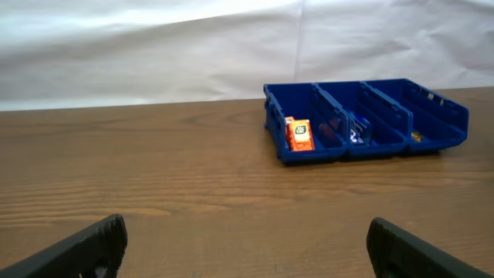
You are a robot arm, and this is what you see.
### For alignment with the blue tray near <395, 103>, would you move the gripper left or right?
right

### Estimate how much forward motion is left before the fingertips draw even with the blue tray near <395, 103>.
roughly 328 millimeters

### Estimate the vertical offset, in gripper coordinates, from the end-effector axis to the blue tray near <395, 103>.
53 millimeters down

